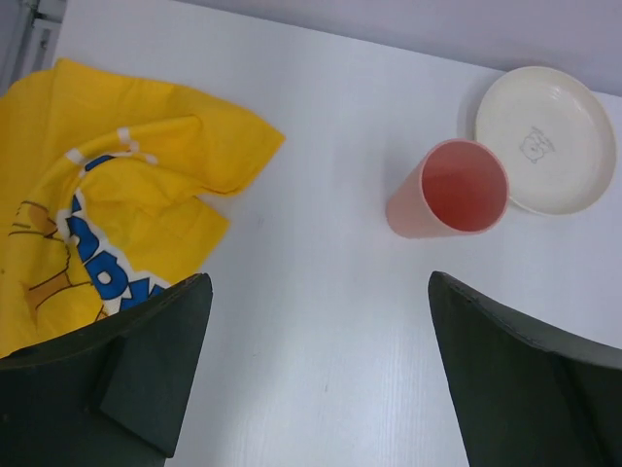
Query: Is the pink cup seen at (452, 190) less than 18 centimeters out from the lens? (yes/no)
Result: No
Query: How far is the spot at (561, 174) from where the picture was taken?
Result: 49.7 centimeters
Query: Give me the range from the camera to the cream plate seen at (549, 136).
Result: 50.3 centimeters
